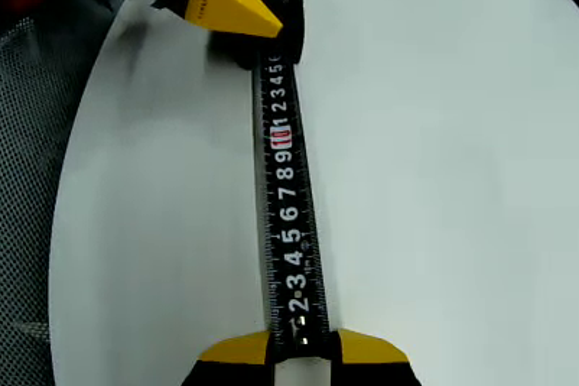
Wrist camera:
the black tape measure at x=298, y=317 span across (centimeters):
2.2
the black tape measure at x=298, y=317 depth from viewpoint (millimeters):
108
